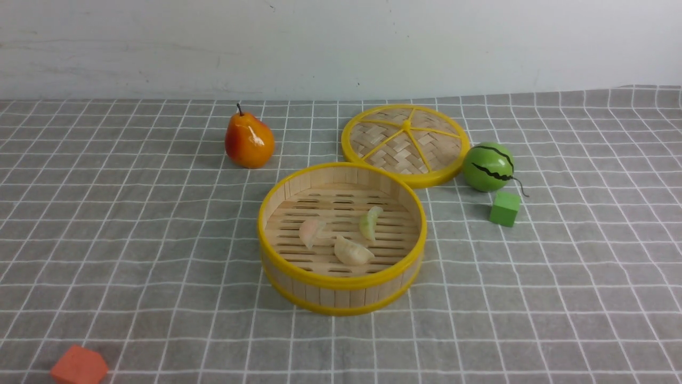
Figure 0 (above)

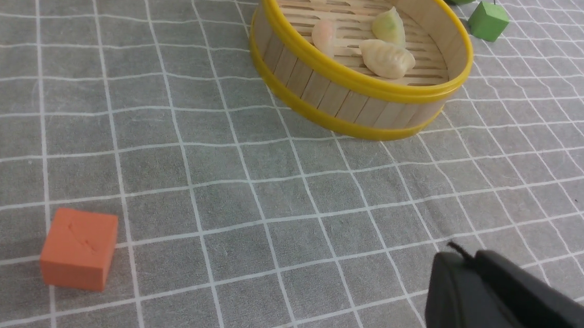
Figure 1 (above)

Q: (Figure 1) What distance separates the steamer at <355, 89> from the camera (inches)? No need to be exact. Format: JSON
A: {"value_in": 16}
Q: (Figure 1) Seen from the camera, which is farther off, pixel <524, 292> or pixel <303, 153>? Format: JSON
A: {"value": "pixel <303, 153>"}
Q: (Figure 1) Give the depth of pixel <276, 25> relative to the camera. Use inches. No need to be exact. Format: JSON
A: {"value_in": 17}
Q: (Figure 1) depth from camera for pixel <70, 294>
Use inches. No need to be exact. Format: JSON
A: {"value_in": 11}
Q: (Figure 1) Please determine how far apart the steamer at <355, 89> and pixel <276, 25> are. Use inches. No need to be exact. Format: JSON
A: {"value_in": 4}
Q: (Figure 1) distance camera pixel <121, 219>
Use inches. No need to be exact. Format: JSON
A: {"value_in": 13}
